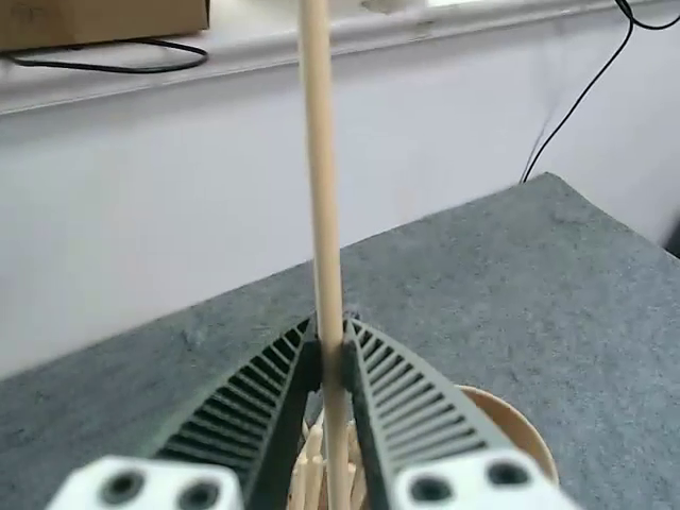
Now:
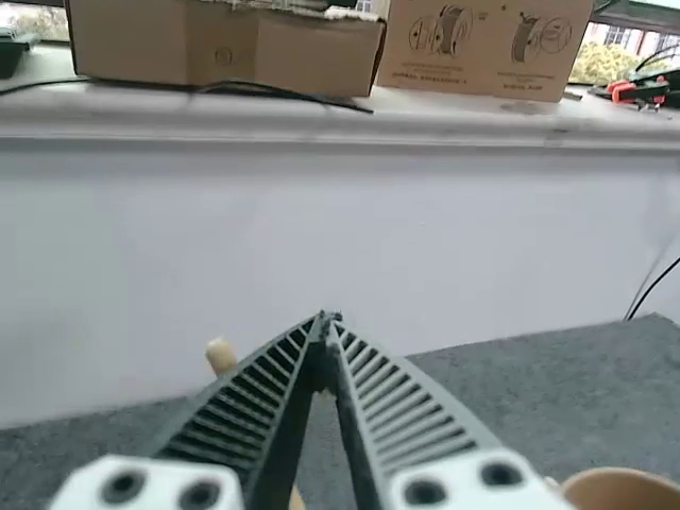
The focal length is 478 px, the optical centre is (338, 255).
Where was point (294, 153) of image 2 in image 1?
[149, 95]
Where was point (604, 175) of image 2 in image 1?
[482, 54]
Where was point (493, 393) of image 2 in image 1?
[397, 279]
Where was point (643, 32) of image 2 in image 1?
out of view
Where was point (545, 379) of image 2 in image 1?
[444, 257]
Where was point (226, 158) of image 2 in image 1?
[74, 115]
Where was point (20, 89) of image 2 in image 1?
out of view
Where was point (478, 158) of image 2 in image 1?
[350, 62]
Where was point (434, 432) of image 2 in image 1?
on the gripper
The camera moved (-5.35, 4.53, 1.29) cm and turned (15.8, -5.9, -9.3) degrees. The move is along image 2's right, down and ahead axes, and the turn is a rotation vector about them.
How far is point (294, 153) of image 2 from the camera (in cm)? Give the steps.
Match in image 1: (149, 95)
Lens distortion: small
Without the rotation = (149, 95) rotated by (-15.8, 5.9, 9.3) degrees = (228, 213)
Parallax in x = 228 - 294 = -66 px
Pixels from centre = 228 - 338 = -110 px
Depth = (focal length * move right - pixels from centre * move ahead) / parallax = (478 * (-5.35) - (-110) * 1.29) / (-66) = (-2557.3 - (-141.9)) / (-66) = -2415.4 / (-66) = 36.6 cm
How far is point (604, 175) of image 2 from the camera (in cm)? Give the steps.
Match in image 1: (482, 54)
Lens distortion: small
Without the rotation = (482, 54) rotated by (-15.8, 5.9, 9.3) degrees = (546, 219)
Parallax in x = 546 - 604 = -58 px
Pixels from centre = 546 - 338 = 208 px
Depth = (focal length * move right - pixels from centre * move ahead) / parallax = (478 * (-5.35) - 208 * 1.29) / (-58) = (-2557.3 - 268.32) / (-58) = -2825.62 / (-58) = 48.7 cm
